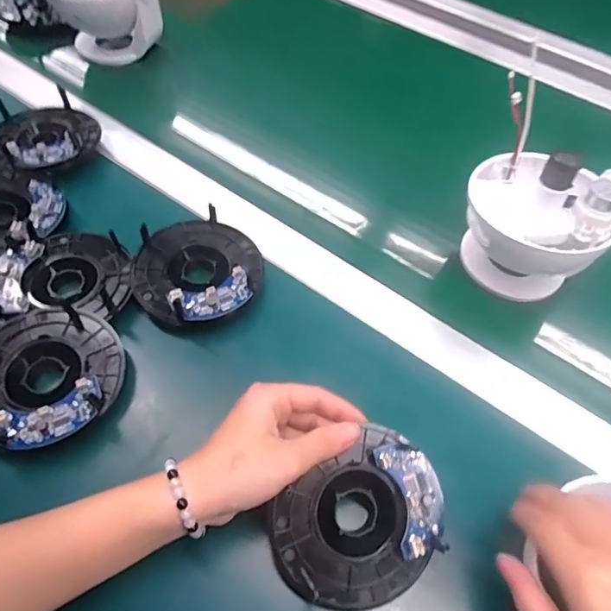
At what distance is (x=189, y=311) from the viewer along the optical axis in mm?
362

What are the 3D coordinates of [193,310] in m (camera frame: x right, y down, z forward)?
(-0.083, 0.004, 0.363)

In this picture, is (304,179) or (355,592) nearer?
(355,592)

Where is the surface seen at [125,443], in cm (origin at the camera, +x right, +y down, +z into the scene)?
(-12.4, 9.6, 33.8)

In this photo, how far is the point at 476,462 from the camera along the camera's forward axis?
35.4 cm

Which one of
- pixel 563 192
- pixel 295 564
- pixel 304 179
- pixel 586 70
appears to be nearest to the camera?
pixel 295 564

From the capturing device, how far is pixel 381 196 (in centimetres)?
113.9

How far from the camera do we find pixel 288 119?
99.0 cm

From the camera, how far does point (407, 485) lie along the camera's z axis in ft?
0.943

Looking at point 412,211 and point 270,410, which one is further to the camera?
point 412,211

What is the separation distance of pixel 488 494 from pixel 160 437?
0.784 ft

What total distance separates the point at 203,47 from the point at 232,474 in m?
0.823

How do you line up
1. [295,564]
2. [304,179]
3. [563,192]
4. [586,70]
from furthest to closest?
[304,179]
[586,70]
[563,192]
[295,564]

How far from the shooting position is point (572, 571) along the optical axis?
21.9 centimetres

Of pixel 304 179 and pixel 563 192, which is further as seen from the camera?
pixel 304 179

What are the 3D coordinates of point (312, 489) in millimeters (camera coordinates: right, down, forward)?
(5, 110, 285)

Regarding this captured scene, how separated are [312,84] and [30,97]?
0.570 m

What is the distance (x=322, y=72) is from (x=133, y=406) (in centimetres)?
83.2

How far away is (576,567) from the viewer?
21.9cm

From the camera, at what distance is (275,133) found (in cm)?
100.3

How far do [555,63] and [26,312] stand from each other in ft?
2.559

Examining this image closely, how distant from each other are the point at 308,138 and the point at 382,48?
22.7 cm

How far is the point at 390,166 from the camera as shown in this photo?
1113mm
